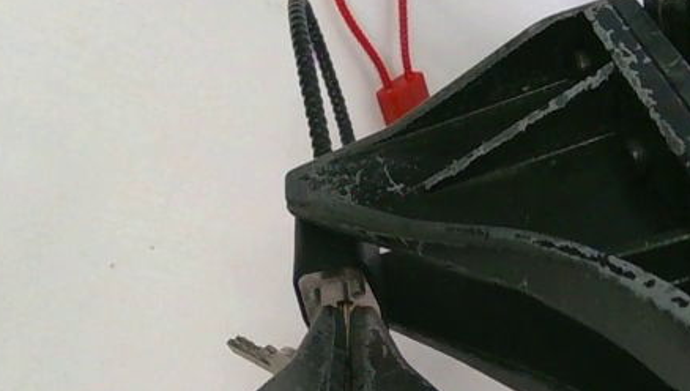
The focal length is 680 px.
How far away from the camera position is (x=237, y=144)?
376 mm

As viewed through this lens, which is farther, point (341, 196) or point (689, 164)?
point (341, 196)

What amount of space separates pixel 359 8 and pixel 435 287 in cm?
28.6

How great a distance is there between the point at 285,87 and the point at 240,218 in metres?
0.079

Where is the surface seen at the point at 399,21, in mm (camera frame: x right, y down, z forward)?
(36, -113, 448)

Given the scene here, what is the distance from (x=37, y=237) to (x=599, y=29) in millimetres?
263

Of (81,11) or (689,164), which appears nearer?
(689,164)

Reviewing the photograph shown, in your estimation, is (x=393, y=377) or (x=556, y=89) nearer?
(x=393, y=377)

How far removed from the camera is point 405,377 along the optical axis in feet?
0.319

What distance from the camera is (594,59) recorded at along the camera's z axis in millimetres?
142

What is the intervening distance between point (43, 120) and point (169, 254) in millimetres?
94

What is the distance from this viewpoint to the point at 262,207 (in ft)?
1.300

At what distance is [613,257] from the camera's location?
4.10 inches

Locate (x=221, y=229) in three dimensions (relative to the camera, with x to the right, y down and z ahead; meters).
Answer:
(-0.069, 0.019, 0.379)

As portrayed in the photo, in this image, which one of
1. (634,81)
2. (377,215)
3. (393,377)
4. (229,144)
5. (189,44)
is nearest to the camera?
(393,377)

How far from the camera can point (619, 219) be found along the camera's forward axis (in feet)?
0.402

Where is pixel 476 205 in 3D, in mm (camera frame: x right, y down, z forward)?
(27, 2, 139)

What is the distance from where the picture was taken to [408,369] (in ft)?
0.330

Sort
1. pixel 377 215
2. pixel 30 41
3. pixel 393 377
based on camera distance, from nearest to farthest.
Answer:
pixel 393 377 < pixel 377 215 < pixel 30 41

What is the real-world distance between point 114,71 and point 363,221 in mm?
218

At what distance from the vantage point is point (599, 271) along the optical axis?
105mm

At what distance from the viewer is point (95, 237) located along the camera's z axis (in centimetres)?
32.8
